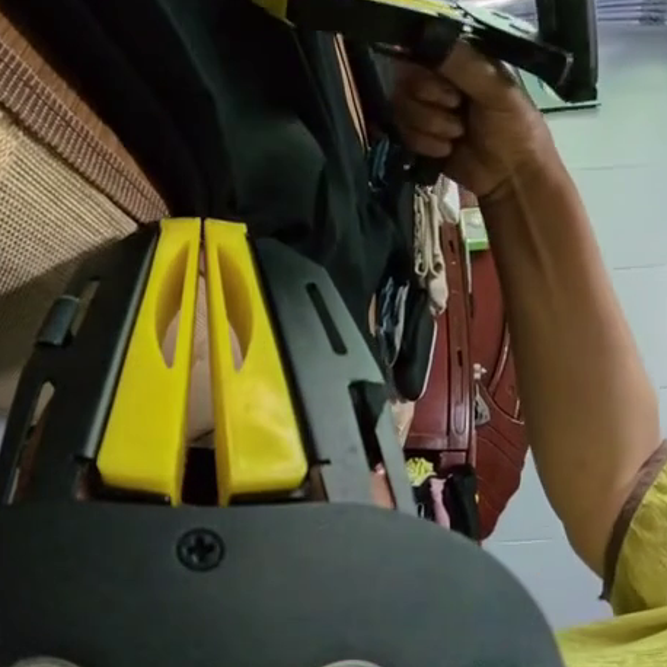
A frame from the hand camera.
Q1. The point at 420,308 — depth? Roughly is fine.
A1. ~176 cm

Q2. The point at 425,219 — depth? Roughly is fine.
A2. ~194 cm

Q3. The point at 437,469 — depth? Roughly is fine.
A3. ~203 cm

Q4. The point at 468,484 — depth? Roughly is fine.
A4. ~184 cm

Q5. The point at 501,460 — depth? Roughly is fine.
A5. ~220 cm

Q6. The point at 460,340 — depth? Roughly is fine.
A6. ~238 cm

